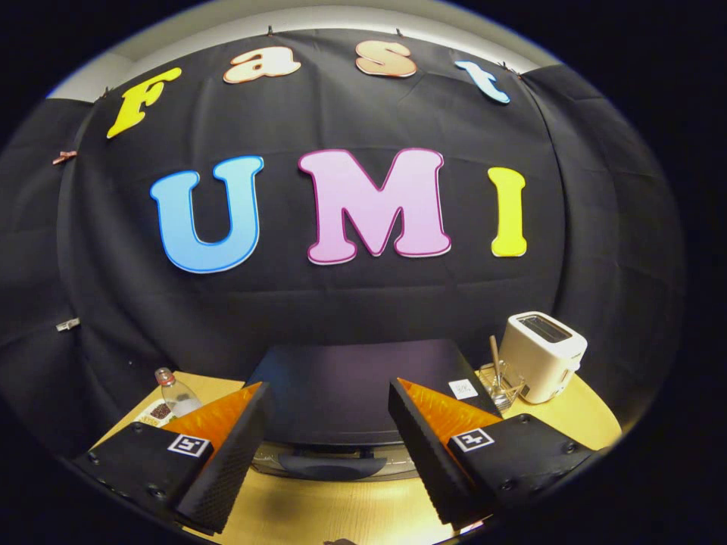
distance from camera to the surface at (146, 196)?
about 45.4 centimetres

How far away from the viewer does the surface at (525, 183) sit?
about 61.2 centimetres

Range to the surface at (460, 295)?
about 63.3 centimetres

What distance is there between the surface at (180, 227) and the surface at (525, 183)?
about 104.4 centimetres

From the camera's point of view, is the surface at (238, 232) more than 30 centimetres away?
yes

